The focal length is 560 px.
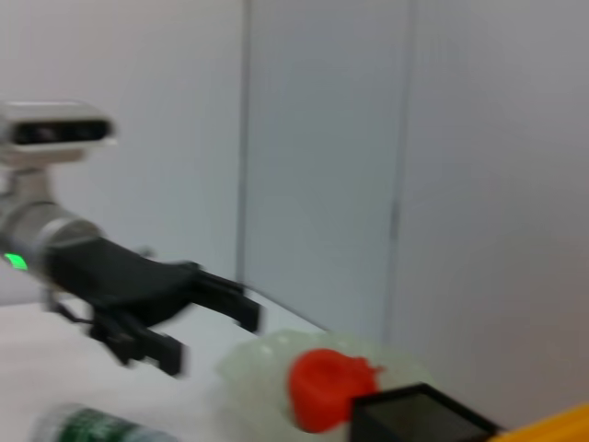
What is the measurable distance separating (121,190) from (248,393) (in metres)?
0.47

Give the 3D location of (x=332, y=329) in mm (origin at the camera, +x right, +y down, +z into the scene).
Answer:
(47, 156, 815)

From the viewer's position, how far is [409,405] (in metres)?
0.41

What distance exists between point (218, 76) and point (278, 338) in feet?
1.66

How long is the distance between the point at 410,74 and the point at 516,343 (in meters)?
0.32

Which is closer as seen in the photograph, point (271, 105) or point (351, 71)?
point (351, 71)

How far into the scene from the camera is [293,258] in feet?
2.93

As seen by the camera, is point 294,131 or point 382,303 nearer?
point 382,303

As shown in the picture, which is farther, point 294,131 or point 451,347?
point 294,131

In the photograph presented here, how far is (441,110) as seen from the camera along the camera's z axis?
0.62m

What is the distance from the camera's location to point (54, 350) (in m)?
0.69

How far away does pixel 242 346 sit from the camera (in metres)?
0.60

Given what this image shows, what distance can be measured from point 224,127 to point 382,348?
513 millimetres

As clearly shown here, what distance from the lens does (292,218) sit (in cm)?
88.4

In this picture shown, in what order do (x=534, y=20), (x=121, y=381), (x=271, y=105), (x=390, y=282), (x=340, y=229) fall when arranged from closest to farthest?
(x=534, y=20), (x=121, y=381), (x=390, y=282), (x=340, y=229), (x=271, y=105)

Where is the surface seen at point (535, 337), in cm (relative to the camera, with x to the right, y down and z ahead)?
(22.5, 11.1, 54.1)

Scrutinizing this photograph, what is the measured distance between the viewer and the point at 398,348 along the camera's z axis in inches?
27.64

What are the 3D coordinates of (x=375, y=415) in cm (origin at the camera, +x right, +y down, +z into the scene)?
(5.3, 13.7, 39.8)

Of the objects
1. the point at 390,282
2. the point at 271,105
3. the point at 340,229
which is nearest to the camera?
the point at 390,282

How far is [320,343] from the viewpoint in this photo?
64.3cm

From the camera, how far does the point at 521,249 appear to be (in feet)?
1.79

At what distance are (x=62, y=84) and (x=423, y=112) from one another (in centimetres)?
53.2

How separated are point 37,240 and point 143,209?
18.51 inches
